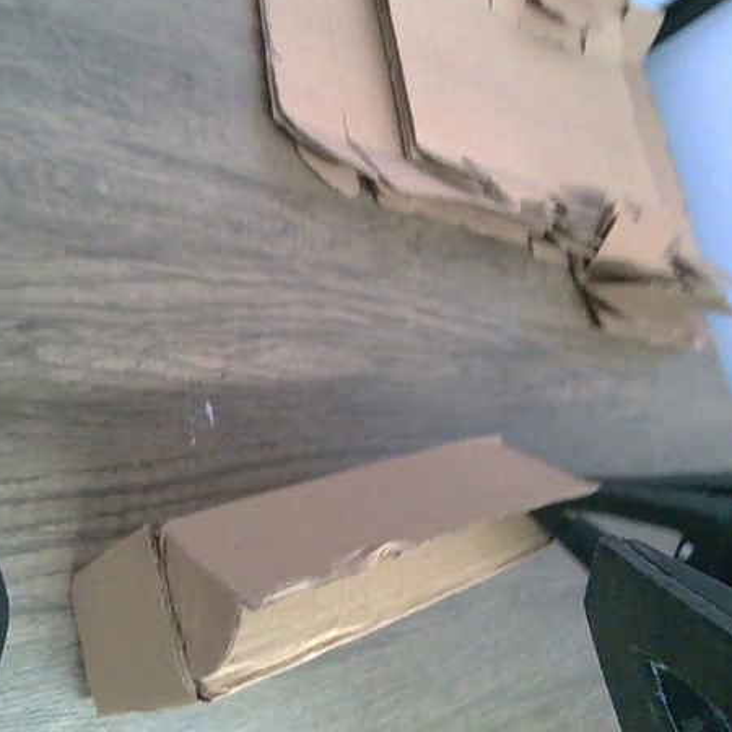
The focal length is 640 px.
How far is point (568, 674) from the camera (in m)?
0.40
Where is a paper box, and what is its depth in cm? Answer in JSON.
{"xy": [209, 602], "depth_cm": 17.2}
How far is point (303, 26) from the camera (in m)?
0.44
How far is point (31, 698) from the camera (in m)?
0.24
